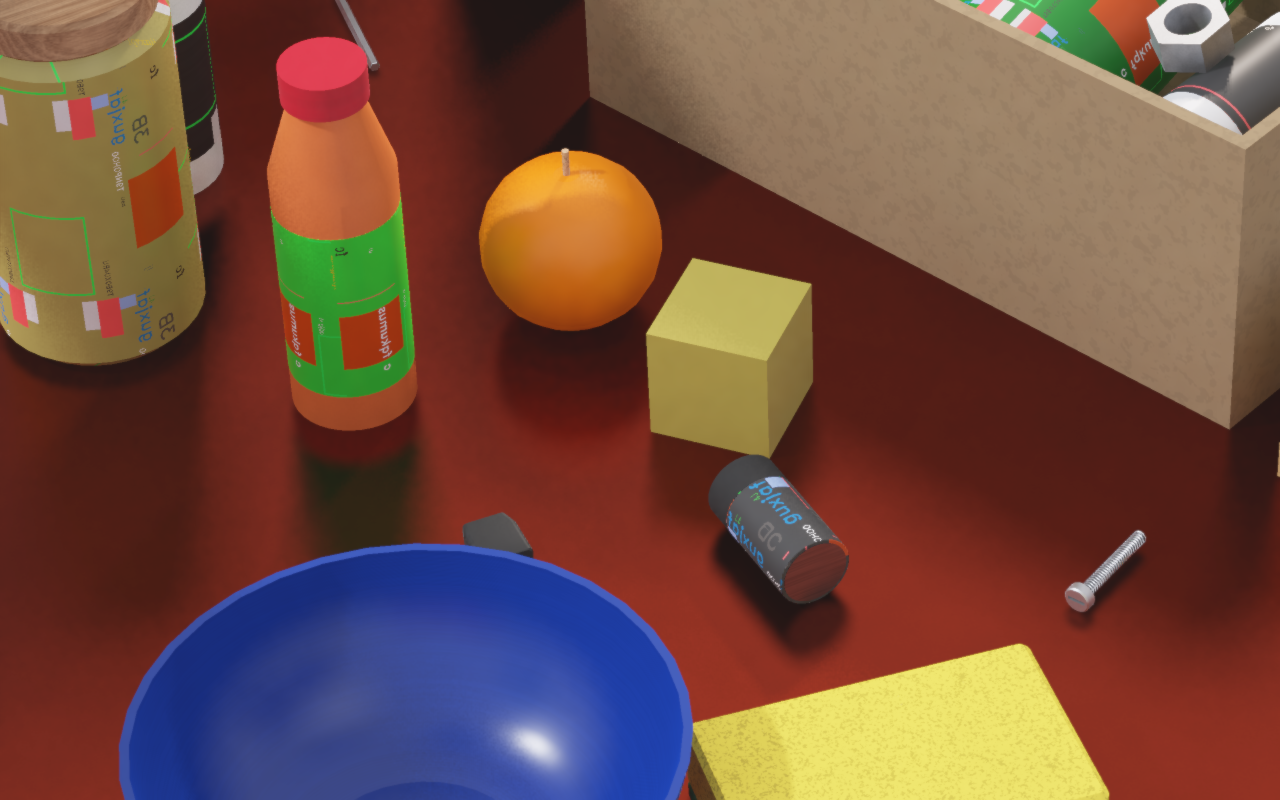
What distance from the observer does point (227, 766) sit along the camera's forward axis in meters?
1.449

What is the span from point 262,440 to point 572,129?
203 mm

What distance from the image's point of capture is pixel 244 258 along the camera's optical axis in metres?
1.680

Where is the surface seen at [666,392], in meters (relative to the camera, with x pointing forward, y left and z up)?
(1.583, -0.009, 0.003)

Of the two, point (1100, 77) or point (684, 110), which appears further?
point (684, 110)

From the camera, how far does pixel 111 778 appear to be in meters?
1.477

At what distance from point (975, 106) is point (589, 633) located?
0.258 meters

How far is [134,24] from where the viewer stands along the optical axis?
61.22 inches

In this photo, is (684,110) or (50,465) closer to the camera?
(50,465)

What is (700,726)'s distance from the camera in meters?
1.442

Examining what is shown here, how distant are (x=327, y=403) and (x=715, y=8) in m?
0.208

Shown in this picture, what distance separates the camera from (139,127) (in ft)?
5.165

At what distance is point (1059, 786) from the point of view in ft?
4.645

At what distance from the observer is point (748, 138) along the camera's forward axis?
1.692 meters

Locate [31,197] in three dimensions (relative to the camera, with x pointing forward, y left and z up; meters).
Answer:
(1.583, 0.208, 0.069)

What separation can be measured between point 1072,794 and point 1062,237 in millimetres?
255
